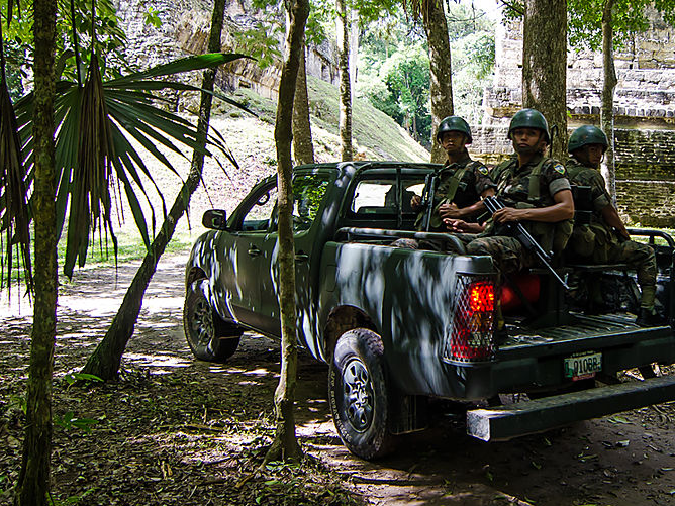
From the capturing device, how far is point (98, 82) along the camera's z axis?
3.20m

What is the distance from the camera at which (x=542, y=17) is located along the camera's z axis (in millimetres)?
6517

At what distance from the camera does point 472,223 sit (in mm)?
4782

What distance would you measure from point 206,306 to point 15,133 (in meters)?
3.58

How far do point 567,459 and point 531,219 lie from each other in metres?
1.52

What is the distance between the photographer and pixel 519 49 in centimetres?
2100

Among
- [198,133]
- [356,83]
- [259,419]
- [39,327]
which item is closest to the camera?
[39,327]

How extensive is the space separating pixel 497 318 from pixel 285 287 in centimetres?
127

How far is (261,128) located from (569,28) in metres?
13.7

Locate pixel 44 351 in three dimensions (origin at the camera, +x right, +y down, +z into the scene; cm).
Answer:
(-121, 41, 294)

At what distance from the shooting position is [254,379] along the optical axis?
5.92 meters

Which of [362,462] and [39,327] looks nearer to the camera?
[39,327]

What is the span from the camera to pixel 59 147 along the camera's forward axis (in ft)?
12.9

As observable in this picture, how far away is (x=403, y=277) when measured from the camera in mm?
3776

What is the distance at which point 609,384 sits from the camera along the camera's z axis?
4.14m

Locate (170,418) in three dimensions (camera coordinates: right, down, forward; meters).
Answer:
(-1.16, 1.15, 4.86)

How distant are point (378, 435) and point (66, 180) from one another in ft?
7.28

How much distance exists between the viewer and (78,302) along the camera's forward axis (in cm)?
995

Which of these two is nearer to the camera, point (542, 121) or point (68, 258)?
point (68, 258)

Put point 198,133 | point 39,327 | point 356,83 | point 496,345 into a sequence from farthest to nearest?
point 356,83
point 198,133
point 496,345
point 39,327

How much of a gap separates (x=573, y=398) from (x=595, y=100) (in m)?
19.5

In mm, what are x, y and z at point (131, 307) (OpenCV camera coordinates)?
(-1667, 443, 5692)
